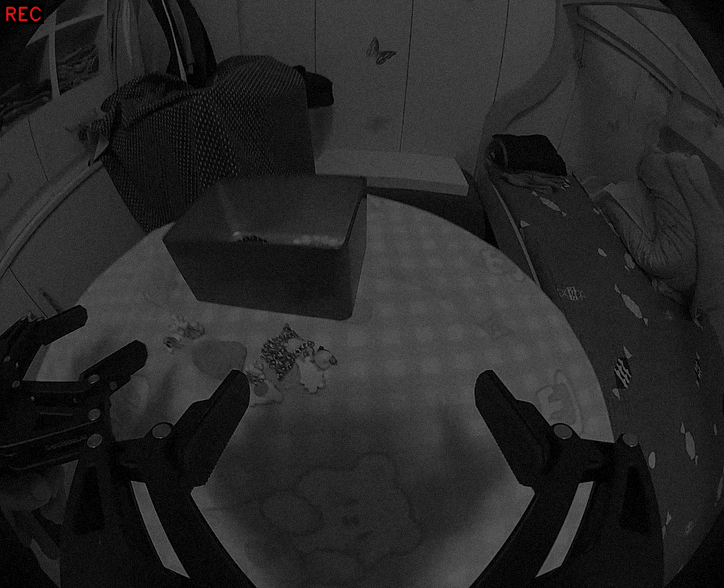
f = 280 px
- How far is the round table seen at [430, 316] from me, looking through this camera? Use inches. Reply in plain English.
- I'd say 8.0 inches.
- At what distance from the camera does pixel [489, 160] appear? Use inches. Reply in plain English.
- Roughly 39.4 inches.
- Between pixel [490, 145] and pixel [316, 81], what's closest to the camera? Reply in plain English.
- Pixel [316, 81] is nearer.
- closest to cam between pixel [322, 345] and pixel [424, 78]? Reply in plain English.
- I'd say pixel [322, 345].
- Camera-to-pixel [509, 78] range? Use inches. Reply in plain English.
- About 31.6 inches from the camera.
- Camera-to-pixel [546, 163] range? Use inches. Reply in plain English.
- Its depth is about 33.1 inches.
